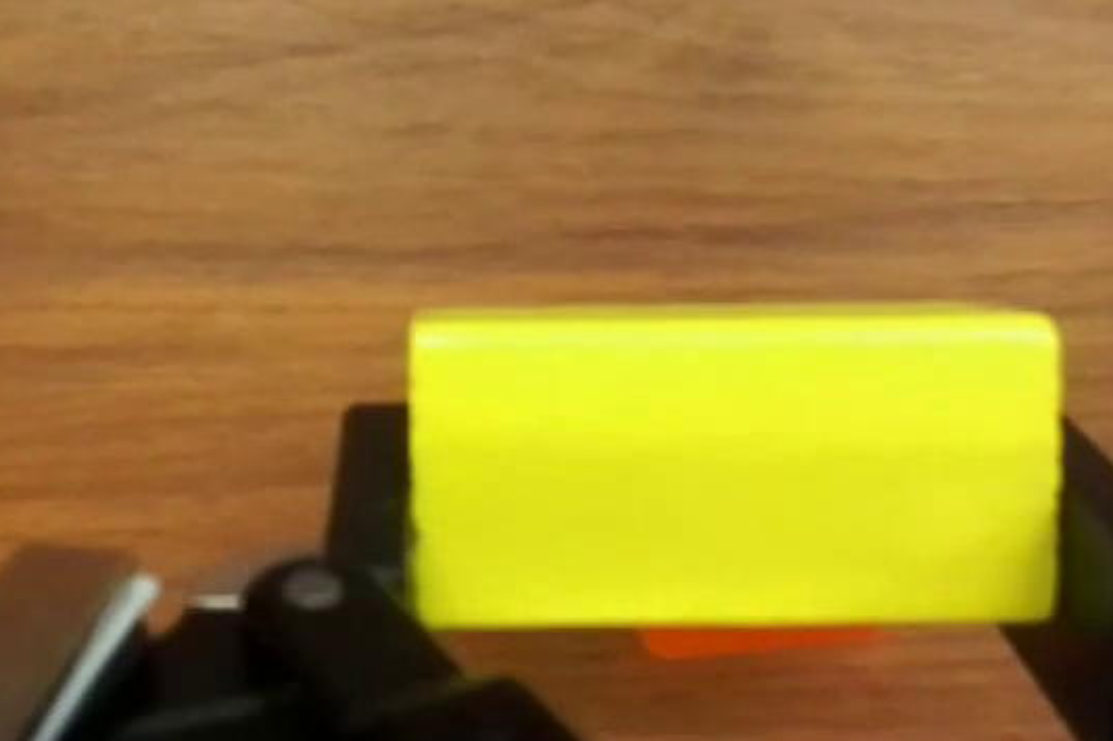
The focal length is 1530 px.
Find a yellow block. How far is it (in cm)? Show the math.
Pixel: (694, 468)
Endpoints: (412, 469), (1057, 464)
Span in the image = sqrt((1057 - 412)**2 + (469 - 464)**2) = 645 px
True span ~ 6.0 cm
Depth = focal length * true span / span in the image = 1530 * 6.0 / 645 = 14.2 cm
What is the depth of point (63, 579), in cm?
11.8
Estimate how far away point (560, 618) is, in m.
0.143
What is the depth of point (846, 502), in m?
0.142
